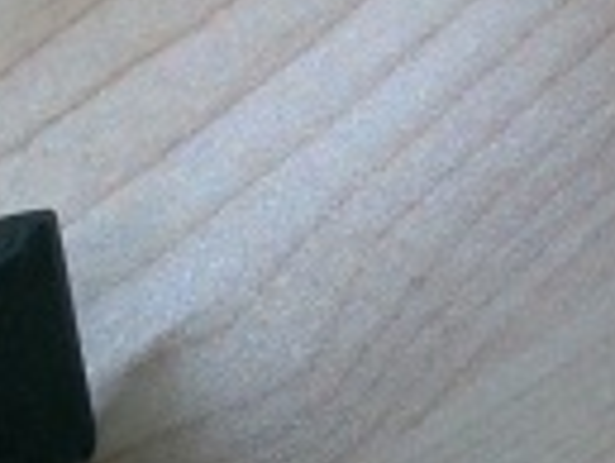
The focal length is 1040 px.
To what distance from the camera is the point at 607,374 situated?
3.62 inches

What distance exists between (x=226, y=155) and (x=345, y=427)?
0.031 meters

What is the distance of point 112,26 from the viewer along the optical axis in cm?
11.7

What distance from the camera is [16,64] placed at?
11.7 centimetres

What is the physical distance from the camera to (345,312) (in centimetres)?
9.9

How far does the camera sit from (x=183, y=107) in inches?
4.39

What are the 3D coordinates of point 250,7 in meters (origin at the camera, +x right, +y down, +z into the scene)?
(-0.005, -0.024, 0.116)

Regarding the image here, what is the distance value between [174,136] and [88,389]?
28 millimetres

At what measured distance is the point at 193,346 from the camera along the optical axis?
0.100m

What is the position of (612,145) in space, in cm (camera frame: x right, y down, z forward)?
(3.1, -0.9, 10.2)

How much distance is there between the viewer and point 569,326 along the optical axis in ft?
0.310

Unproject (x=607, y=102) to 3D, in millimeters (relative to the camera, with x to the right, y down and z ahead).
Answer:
(31, -13, 104)

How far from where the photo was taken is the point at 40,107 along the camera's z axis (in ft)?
0.374

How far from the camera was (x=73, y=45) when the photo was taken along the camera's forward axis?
11.7 centimetres

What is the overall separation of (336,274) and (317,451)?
0.017 metres

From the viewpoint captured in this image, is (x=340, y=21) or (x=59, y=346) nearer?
(x=59, y=346)

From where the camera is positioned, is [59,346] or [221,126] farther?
[221,126]

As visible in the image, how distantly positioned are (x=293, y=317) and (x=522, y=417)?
0.024 m

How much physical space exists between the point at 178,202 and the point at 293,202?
0.011 m

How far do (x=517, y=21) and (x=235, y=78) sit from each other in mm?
30
